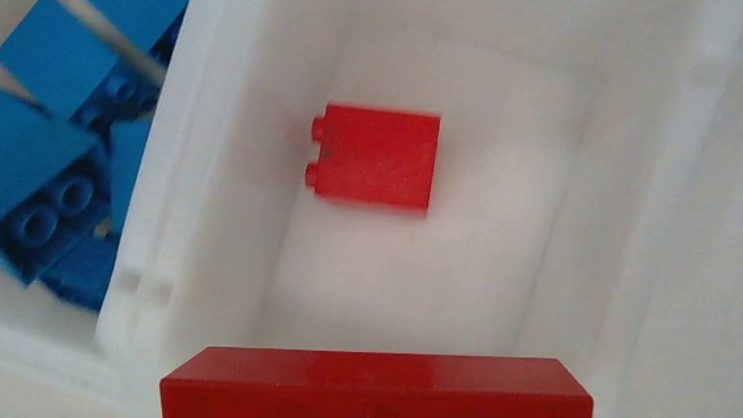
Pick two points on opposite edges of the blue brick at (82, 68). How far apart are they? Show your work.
Actual span ~ 3.1 cm
Edge pixels: (48, 108), (104, 44)
Span in the image = sqrt((104 - 48)**2 + (108 - 44)**2) = 85 px
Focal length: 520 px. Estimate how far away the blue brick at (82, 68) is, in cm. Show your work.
Depth = focal length * actual span / span in the image = 520 * 3.1 / 85 = 19.0 cm
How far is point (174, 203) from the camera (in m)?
0.132
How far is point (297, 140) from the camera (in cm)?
18.4
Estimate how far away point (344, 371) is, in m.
0.076
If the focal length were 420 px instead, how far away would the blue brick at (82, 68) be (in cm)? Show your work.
Depth = focal length * actual span / span in the image = 420 * 3.1 / 85 = 15.3 cm
